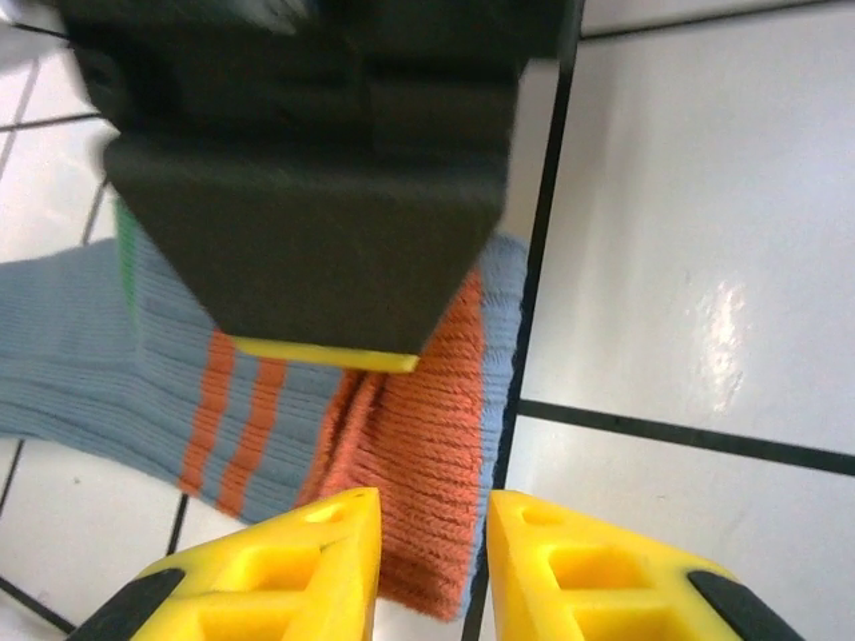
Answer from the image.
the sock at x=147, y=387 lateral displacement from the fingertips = 0.09 m to the left.
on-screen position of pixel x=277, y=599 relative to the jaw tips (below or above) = Below.
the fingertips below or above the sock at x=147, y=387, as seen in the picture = Below.
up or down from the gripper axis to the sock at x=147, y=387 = Down.
